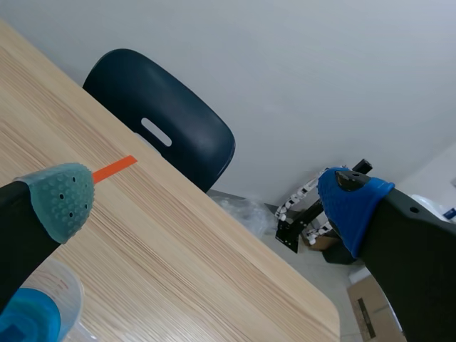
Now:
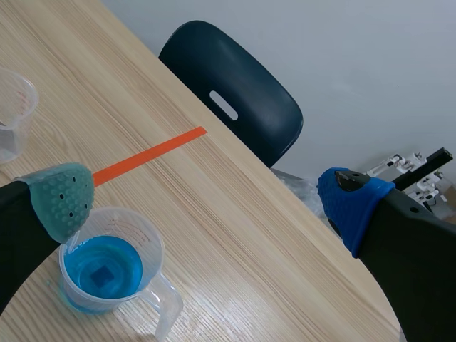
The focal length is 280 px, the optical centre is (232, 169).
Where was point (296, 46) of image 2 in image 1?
[227, 72]
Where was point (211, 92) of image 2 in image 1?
[143, 120]
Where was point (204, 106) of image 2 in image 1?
[133, 134]
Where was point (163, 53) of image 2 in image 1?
[87, 83]
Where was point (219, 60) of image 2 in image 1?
[149, 88]
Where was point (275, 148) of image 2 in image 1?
[210, 171]
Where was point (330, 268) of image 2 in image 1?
[271, 286]
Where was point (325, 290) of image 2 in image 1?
[267, 309]
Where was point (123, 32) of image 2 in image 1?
[40, 60]
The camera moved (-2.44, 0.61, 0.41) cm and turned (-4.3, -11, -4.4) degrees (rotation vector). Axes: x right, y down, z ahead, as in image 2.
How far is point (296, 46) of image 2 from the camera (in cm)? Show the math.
Match in image 1: (227, 72)
Lens distortion: small
Corrected for the turn = (227, 72) rotated by (4.3, 11, 4.4) degrees = (291, 48)
Shift in x = 291 - 296 = -5 px, too small to triangulate
Depth by eye ≈ 113.4 cm
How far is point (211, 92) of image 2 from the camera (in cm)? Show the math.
Match in image 1: (143, 120)
Lens distortion: small
Corrected for the turn = (143, 120) rotated by (4.3, 11, 4.4) degrees = (203, 96)
Shift in x = 203 - 211 = -8 px, too small to triangulate
Depth by eye ≈ 80.4 cm
